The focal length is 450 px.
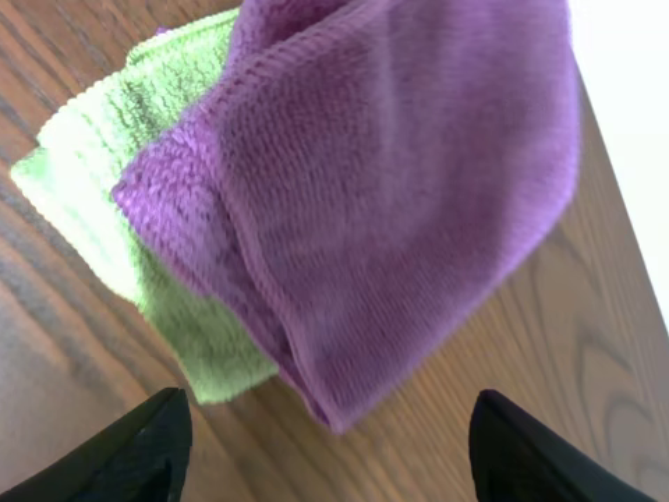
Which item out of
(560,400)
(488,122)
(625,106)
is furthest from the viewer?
(560,400)

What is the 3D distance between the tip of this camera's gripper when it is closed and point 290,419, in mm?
151

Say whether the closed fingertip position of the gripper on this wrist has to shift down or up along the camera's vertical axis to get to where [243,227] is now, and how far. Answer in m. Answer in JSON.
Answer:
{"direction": "up", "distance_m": 0.040}

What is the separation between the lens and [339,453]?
25.5cm

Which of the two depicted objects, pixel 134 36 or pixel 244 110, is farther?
pixel 134 36

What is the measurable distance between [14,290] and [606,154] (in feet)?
1.276

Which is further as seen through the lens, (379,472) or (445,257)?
(379,472)

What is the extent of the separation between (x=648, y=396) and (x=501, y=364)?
238mm

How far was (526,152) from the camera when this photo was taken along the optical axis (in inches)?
6.44

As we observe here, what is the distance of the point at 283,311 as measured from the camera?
0.401ft

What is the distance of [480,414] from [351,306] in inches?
2.18

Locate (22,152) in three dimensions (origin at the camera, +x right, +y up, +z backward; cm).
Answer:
(-11.2, 3.5, -16.0)

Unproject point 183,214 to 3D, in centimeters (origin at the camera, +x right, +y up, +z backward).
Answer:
(-3.5, 0.9, -10.5)

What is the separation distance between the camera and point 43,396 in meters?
0.174

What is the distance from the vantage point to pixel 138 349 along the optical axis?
190mm

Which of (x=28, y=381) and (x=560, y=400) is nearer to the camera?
(x=28, y=381)

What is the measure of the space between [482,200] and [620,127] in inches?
10.48

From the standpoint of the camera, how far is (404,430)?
279 mm

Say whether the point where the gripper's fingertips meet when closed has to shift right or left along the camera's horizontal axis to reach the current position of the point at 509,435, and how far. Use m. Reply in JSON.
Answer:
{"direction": "right", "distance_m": 0.032}

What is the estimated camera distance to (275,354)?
133 mm

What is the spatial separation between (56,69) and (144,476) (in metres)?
0.152

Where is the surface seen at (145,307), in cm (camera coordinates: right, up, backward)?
(-5.8, -1.7, -13.8)

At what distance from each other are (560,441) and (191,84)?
0.433 feet

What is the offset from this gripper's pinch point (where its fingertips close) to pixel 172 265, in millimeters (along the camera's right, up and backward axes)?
(-38, 30, -16)

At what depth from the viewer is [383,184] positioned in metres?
0.128

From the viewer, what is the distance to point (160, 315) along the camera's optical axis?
13.9 cm

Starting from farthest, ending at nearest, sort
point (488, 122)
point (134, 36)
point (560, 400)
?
point (560, 400)
point (134, 36)
point (488, 122)
